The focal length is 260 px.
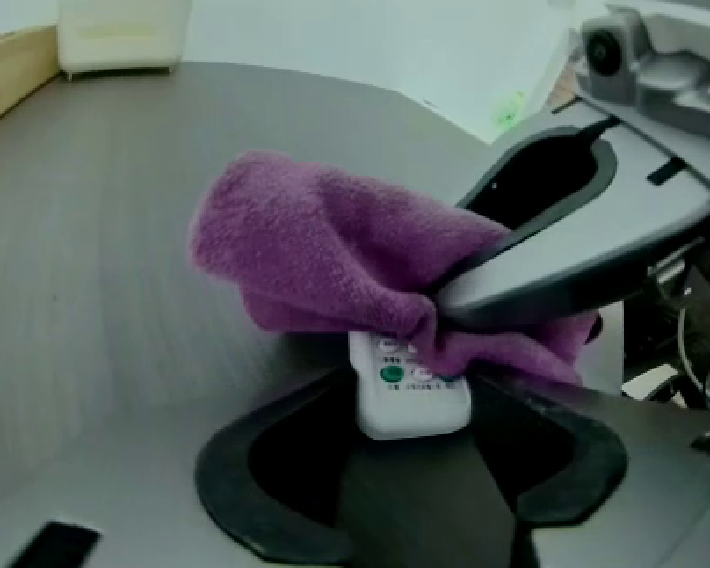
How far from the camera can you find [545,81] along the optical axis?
931mm

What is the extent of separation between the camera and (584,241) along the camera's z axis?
68mm

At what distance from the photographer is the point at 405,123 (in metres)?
0.437

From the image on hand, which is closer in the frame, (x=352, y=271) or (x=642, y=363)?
(x=352, y=271)

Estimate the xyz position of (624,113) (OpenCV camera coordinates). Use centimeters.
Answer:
(11.7, -7.2, 6.3)

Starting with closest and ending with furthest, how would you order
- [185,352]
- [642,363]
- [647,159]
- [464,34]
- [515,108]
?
[647,159], [185,352], [642,363], [464,34], [515,108]

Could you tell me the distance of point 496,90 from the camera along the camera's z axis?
964 millimetres

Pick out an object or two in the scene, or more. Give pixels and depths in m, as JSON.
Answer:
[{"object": "white remote", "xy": [410, 391], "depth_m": 0.072}]

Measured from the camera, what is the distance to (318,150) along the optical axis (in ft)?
0.841

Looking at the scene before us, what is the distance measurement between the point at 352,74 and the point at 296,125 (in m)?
0.508

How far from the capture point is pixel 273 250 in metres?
0.092

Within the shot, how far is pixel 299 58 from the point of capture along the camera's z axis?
50.6 centimetres

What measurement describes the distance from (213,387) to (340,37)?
763 millimetres

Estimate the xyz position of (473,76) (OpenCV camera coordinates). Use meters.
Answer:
(0.470, -0.869, 0.825)

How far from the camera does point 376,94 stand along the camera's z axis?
1.907 ft

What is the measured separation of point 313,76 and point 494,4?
2.649 feet

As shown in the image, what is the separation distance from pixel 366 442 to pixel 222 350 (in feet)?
0.230

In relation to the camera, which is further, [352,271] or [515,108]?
[515,108]
